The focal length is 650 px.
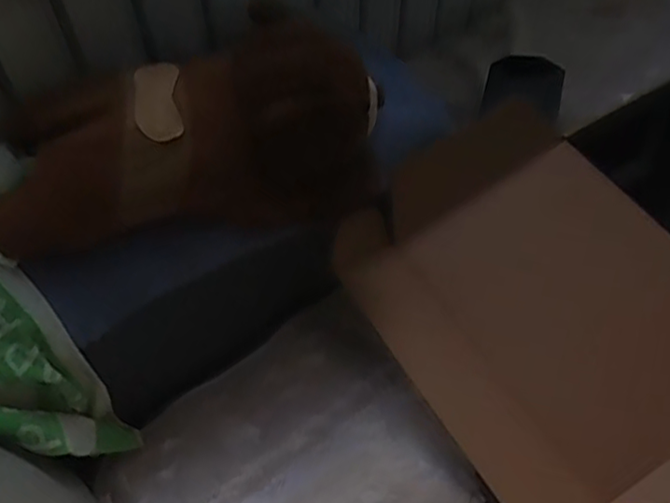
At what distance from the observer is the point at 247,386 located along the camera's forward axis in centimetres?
72.1

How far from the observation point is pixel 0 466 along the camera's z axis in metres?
0.546

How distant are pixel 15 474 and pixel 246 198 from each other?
1.107 feet

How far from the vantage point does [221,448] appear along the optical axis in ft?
2.244

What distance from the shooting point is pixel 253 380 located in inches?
28.50

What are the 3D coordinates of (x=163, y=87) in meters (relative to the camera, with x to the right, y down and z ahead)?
(-0.162, -0.155, 0.618)

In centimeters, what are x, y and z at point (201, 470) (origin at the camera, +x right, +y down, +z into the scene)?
(-13.9, 22.7, 67.0)

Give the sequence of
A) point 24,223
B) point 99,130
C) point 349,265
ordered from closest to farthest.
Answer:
point 99,130, point 24,223, point 349,265

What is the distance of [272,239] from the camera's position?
2.308 ft

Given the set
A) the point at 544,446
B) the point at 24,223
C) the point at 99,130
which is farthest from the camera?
the point at 544,446

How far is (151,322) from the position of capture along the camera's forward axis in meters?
0.728

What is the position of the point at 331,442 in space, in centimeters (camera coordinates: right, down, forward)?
(-0.3, 20.1, 67.9)

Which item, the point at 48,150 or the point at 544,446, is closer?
the point at 48,150

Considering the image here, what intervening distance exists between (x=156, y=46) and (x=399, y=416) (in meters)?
0.517

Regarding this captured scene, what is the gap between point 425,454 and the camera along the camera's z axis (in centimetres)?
66.4

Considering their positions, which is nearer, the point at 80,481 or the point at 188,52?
the point at 80,481

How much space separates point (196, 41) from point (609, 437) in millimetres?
747

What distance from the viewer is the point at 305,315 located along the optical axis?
0.739m

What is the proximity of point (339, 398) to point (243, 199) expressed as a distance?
0.783 feet

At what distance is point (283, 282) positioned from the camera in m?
0.729

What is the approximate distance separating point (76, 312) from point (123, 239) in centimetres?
10.4

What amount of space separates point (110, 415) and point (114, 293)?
0.130 m
